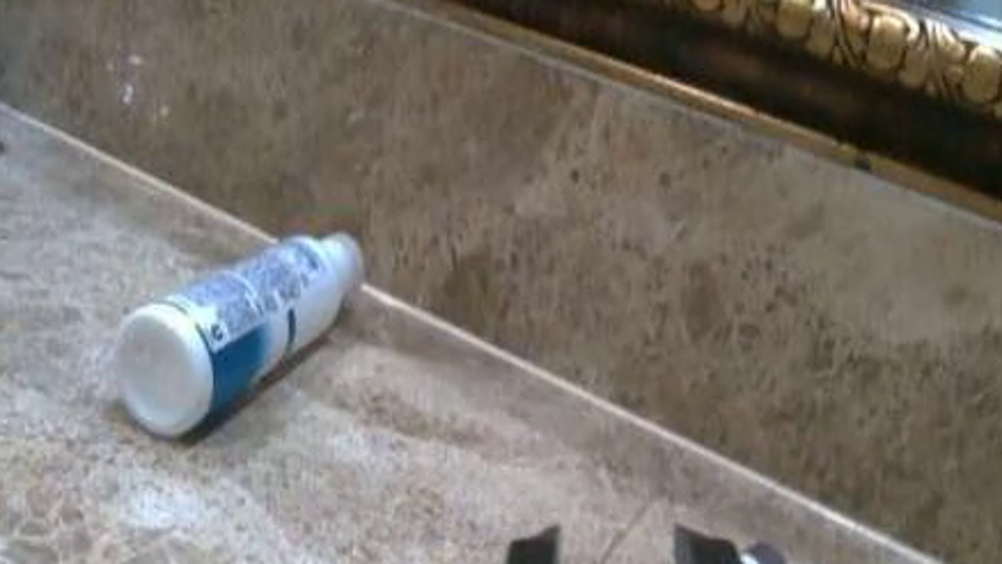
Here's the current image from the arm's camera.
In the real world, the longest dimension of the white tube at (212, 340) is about 12 centimetres.
